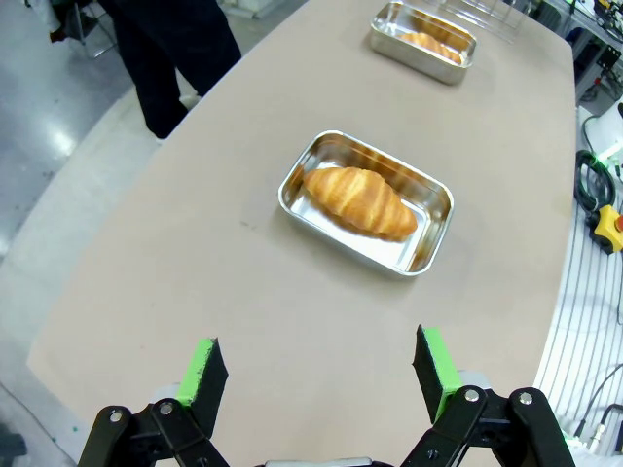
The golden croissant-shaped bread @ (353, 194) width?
about 6.9 cm
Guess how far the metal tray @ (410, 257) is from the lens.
about 42.0 cm
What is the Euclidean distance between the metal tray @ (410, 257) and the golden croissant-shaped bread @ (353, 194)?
about 10.4 cm
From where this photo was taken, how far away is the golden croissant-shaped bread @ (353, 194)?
about 40.3 cm
